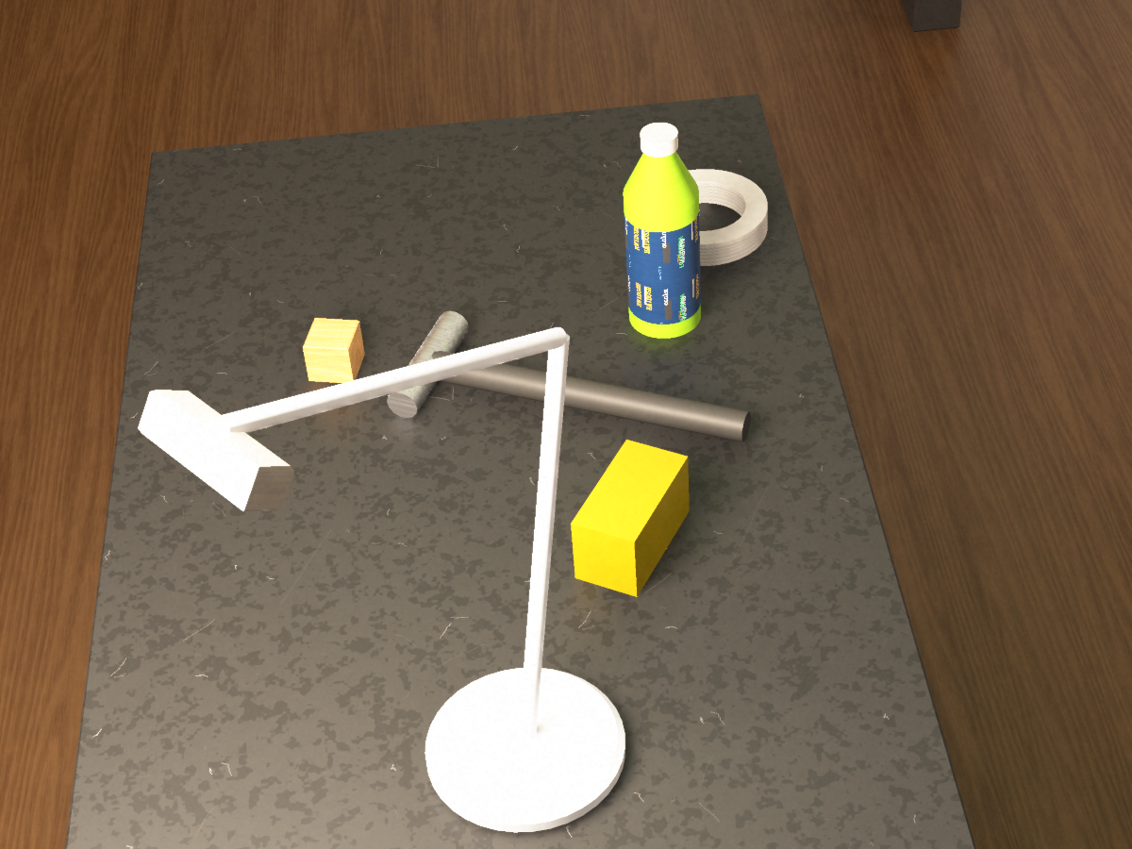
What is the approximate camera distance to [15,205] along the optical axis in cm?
297.6

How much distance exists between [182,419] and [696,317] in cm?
76.0

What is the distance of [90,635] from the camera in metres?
2.318

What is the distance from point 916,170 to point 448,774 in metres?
1.770

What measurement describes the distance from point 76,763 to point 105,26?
86.13 inches

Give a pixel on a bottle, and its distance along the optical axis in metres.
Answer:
(662,238), 1.636 metres

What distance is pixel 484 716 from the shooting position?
4.544 feet

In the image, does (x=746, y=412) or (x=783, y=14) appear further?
(x=783, y=14)

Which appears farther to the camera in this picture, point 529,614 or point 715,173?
point 715,173

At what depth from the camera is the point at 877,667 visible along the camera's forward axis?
142.1cm

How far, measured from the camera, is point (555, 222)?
6.037 ft

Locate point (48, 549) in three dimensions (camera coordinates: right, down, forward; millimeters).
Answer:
(-623, 150, 2427)

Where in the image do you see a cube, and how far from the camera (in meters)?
[333,350], 1.663 meters

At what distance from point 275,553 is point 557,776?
0.323 meters

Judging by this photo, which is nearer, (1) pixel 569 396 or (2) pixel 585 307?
(1) pixel 569 396

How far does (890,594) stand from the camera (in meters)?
1.472

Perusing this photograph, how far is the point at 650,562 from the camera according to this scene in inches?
58.79

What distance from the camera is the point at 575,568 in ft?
4.906

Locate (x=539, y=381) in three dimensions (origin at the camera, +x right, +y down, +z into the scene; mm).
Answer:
(-22, -35, 1638)
